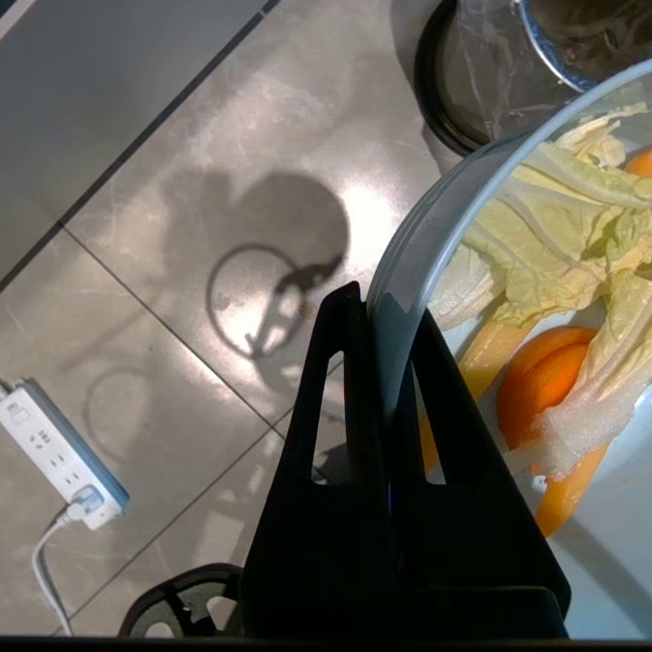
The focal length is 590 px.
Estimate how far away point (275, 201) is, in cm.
74.2
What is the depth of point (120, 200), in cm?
73.4
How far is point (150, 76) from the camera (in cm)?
53.3
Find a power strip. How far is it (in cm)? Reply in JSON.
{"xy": [28, 415], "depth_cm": 75.2}
